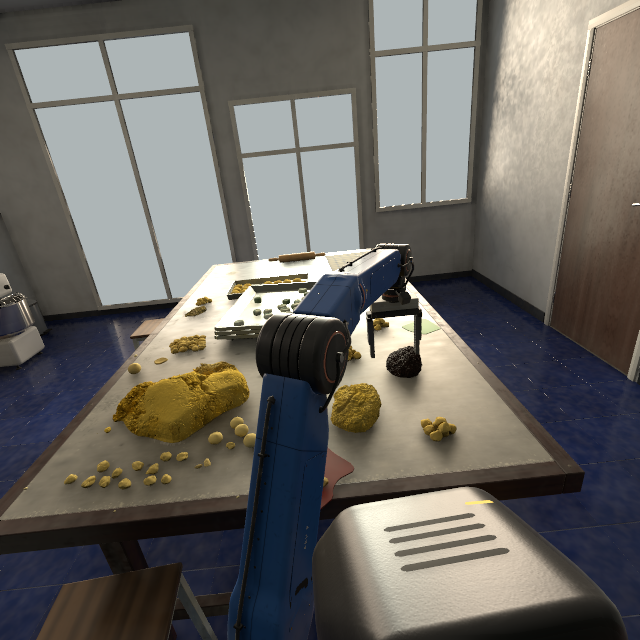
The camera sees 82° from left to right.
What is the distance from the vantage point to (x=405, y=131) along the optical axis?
12.406ft

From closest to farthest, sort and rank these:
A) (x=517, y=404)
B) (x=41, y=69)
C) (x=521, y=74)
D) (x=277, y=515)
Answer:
(x=277, y=515) → (x=517, y=404) → (x=521, y=74) → (x=41, y=69)

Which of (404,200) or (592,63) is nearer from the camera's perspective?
(592,63)

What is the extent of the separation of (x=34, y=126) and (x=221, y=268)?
105.55 inches

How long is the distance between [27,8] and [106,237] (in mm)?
2016

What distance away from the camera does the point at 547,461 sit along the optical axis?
796 millimetres

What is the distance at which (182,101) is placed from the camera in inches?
141.53

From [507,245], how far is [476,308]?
0.682 meters

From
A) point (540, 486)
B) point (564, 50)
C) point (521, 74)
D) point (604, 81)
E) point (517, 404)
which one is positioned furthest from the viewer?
point (521, 74)

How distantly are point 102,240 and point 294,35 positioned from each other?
285.5 cm

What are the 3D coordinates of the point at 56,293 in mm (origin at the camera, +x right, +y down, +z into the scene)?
(-3044, -306, 4276)

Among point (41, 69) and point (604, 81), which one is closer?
point (604, 81)

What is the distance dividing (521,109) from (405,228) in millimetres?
1484

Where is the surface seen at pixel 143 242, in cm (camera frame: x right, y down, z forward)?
(-195.1, -85.7, 409.1)

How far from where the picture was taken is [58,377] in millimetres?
3028

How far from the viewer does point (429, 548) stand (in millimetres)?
132

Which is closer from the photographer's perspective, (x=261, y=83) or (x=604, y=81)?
(x=604, y=81)

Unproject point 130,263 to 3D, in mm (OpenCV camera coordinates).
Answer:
(-2137, -637, 4173)

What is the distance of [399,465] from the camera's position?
82.5 centimetres

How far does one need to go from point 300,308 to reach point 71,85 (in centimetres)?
430.8

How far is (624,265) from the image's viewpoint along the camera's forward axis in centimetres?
223.8

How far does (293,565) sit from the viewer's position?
21.29 inches

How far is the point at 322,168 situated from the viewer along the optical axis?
3.881 metres
